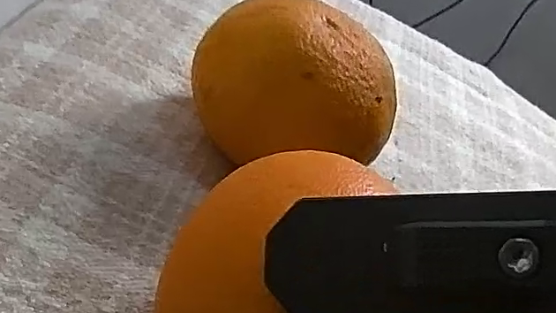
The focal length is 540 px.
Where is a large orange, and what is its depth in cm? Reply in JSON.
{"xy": [289, 72], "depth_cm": 16.0}
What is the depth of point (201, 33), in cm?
23.9
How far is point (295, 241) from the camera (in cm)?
8.1
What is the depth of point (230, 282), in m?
0.092
